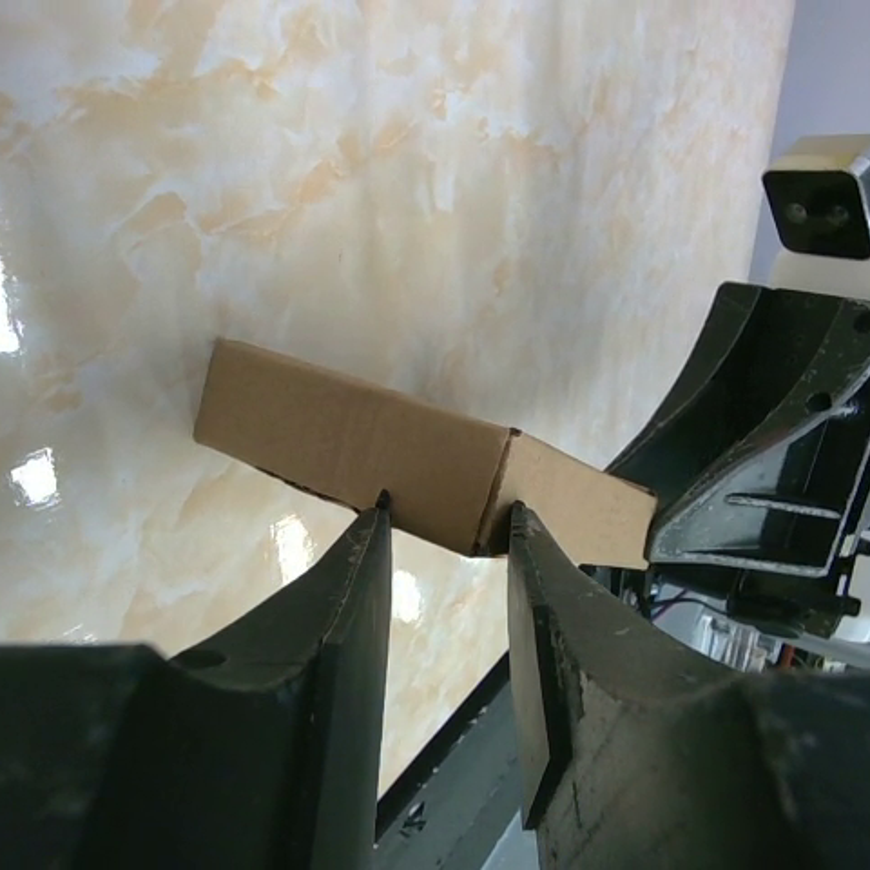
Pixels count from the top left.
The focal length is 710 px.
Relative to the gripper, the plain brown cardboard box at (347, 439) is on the left.
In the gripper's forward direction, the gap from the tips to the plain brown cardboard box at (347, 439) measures 0.6 in.
